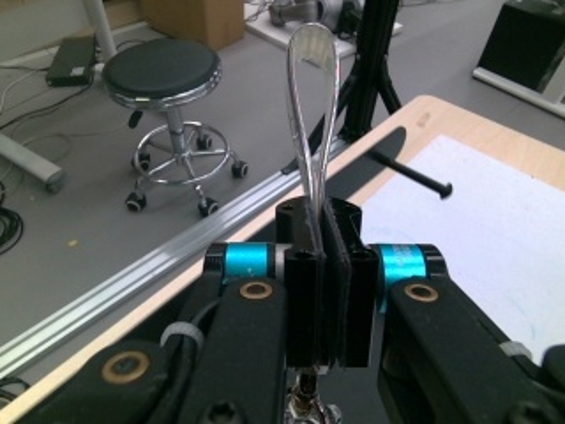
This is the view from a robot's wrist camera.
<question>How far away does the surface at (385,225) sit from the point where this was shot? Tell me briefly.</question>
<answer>The surface at (385,225) is at a depth of 42.1 centimetres.</answer>
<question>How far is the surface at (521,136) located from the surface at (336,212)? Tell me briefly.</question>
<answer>As the crow flies, the surface at (521,136) to the surface at (336,212) is 58.7 centimetres.</answer>
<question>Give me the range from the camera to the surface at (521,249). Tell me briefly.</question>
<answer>Seen from the camera, the surface at (521,249) lies at a depth of 40.3 centimetres.</answer>
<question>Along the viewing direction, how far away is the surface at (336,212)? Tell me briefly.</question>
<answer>Seen from the camera, the surface at (336,212) lies at a depth of 10.4 centimetres.</answer>
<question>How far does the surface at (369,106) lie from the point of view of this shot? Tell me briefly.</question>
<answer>The surface at (369,106) sits 141.8 centimetres from the camera.</answer>
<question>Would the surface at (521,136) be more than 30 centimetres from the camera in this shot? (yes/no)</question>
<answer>yes</answer>
